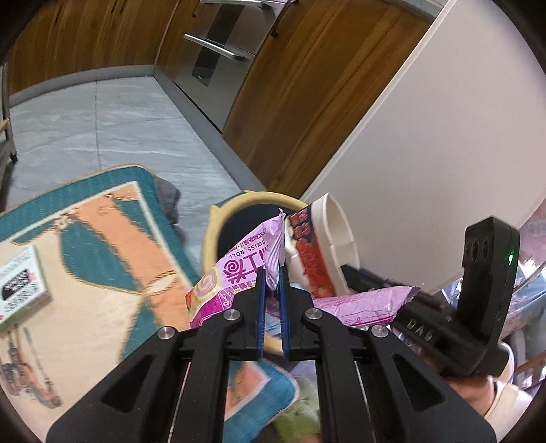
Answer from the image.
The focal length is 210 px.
Q1. In this picture, how far from the camera is the point at (x=103, y=204)? [centimetres] Tell me briefly.
A1. I'd estimate 22.6 cm.

Q2. Give an estimate of the distance between the point at (x=146, y=116) and the point at (x=228, y=224). [centimetres] Tell me briefly.
A2. 86.6 cm

Q3. Distance of the point at (x=414, y=373) relative to the point at (x=103, y=204)? [centimetres] Tell me briefly.
A3. 34.4 cm or so.

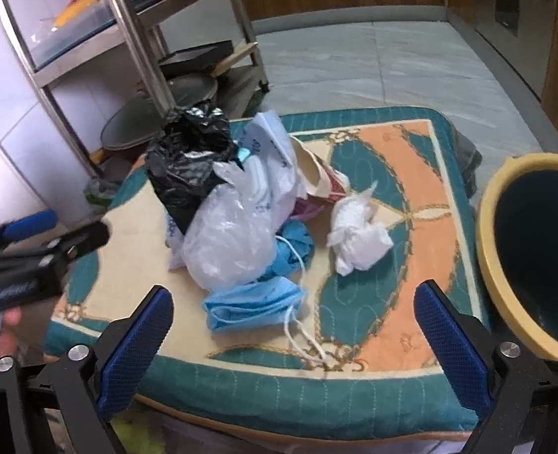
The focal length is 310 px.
Q4. In this picture, how far from the camera is the point at (x=485, y=59)? [centimetres] Tell me briefly.
A4. I'd estimate 84.9 cm.

Q5. Give an estimate of the distance between the point at (x=277, y=314) and the point at (x=485, y=59). [centimetres] Tell me briefly.
A5. 122.5 cm

Q6. Distance of the point at (x=438, y=439) relative to the point at (x=298, y=99)? [centimetres] Tell me briefly.
A6. 98.0 cm or so.

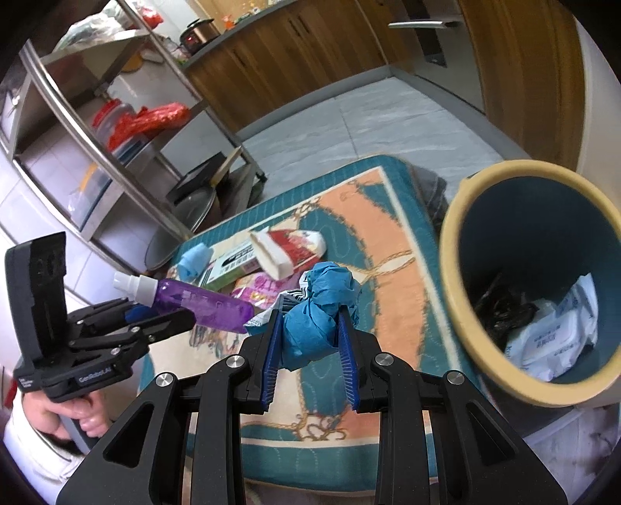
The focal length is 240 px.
Q7. In this picture, how far from the camera is the point at (x=210, y=309)? [centimetres] Tell me briefly.
A7. I'd estimate 17.5 cm.

Q8. Give an estimate of the distance between the point at (x=326, y=437) and the point at (x=271, y=364). [centimetres] Tell me briefly.
A8. 14.7 cm

Q9. Distance of the point at (x=210, y=309) relative to the point at (x=282, y=101)? [centimetres] Tell me briefly.
A9. 163.0 cm or so.

